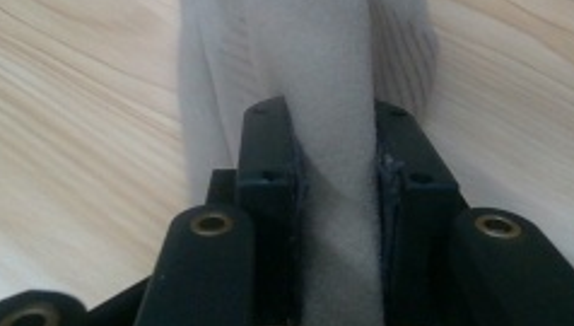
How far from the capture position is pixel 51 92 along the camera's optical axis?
0.143m

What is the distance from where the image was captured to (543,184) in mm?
122

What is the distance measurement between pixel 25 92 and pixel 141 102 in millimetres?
35

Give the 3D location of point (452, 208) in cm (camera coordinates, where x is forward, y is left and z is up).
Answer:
(7.4, -2.3, -0.6)

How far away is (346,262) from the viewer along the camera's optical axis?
0.084 meters

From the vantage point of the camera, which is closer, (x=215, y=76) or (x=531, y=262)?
(x=531, y=262)

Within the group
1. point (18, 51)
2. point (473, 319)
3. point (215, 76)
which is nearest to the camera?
point (473, 319)

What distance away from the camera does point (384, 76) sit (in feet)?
0.373

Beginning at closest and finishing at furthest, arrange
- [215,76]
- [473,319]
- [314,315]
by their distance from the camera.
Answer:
[473,319], [314,315], [215,76]

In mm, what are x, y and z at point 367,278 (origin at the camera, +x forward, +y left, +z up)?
(83, -12, -18)

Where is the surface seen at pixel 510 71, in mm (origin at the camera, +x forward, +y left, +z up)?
(133, -57, 23)

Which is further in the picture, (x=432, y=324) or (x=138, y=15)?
(x=138, y=15)

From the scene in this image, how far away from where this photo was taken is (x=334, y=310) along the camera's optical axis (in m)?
0.084

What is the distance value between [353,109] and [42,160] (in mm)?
88

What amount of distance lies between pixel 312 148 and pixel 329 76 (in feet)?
0.046

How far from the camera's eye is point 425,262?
7.8 centimetres

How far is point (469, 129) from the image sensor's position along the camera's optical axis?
12.9cm

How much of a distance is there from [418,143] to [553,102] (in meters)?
0.064

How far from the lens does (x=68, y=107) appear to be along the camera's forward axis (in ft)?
0.461

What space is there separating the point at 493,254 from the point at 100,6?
133mm

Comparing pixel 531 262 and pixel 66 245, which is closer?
pixel 531 262

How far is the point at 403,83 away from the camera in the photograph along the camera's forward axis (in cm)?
11.7
